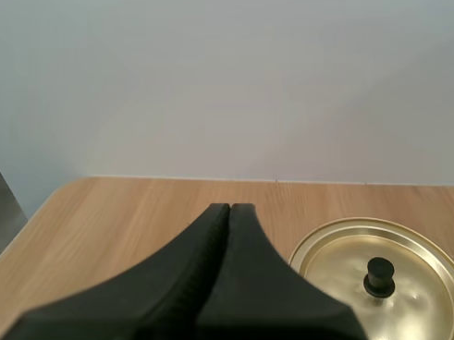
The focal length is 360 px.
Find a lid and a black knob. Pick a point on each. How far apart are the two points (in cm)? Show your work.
Lid: pixel (409, 295), depth ≈ 31.7 cm
Black knob: pixel (378, 282), depth ≈ 31.1 cm
Offset across the image ≈ 3.3 cm
Depth offset = 31.7 - 31.1 = 0.6 cm
Straight-line distance = sqrt(offset across the image^2 + depth offset^2) = sqrt(3.3^2 + 0.6^2) = 3.4 cm
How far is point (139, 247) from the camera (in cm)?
45.5
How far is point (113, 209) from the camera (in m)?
0.51
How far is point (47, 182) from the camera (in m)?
0.59
